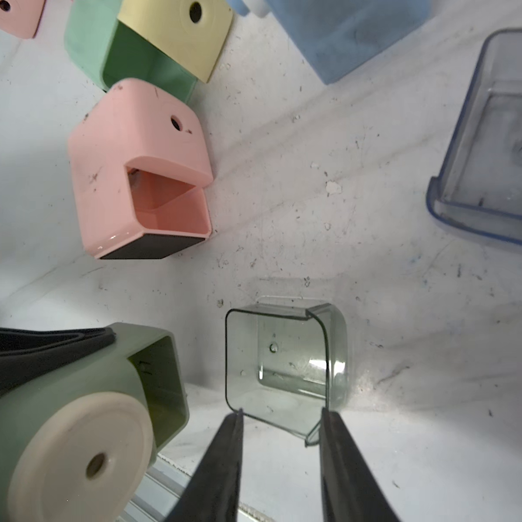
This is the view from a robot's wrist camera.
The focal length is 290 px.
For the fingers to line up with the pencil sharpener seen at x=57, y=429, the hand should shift 80 millimeters left.
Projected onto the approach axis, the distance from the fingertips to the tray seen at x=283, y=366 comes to 61 millimeters.
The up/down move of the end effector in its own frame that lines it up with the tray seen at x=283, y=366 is 37 millimeters down.
